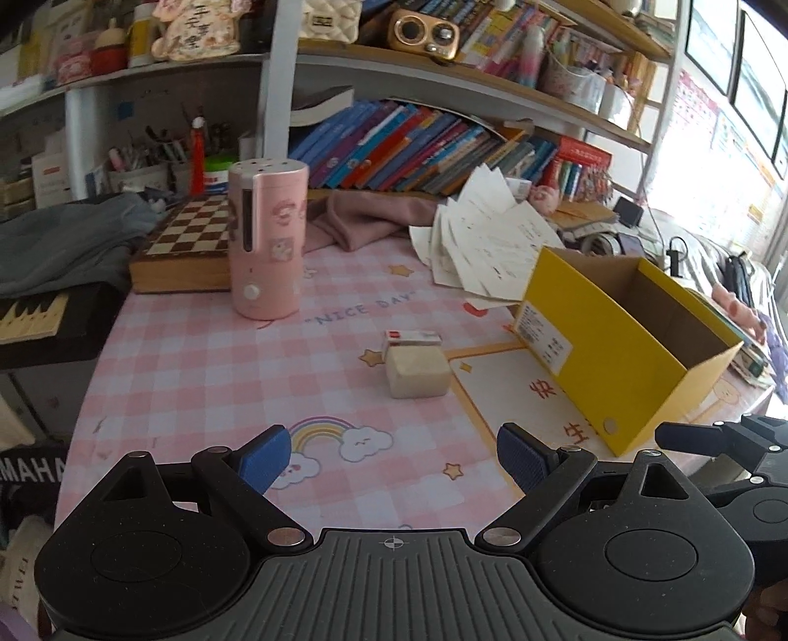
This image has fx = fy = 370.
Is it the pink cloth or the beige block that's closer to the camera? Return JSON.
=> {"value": "beige block"}
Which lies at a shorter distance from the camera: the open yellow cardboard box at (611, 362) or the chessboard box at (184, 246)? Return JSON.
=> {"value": "open yellow cardboard box"}
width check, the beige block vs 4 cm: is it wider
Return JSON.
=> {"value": true}
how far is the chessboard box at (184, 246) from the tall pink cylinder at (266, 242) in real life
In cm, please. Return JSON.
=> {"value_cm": 16.0}
